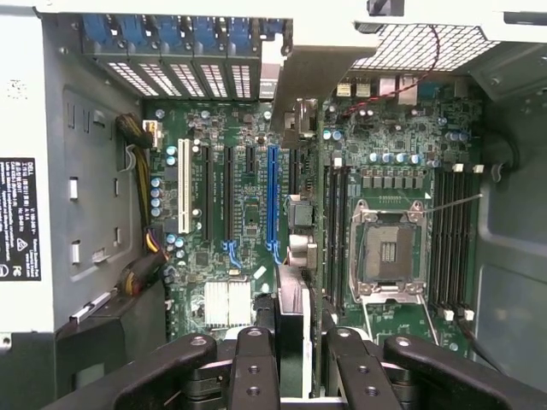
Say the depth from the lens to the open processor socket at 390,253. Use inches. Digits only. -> 13.1
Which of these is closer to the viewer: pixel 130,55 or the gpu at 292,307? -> gpu at 292,307
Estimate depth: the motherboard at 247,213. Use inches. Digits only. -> 12.7
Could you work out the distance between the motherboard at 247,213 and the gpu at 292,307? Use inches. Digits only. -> 8.1
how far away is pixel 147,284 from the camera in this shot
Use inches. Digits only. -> 10.9
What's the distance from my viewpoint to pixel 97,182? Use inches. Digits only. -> 9.0
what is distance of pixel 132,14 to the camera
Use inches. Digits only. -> 6.5
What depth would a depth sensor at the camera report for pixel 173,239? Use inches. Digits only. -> 12.3
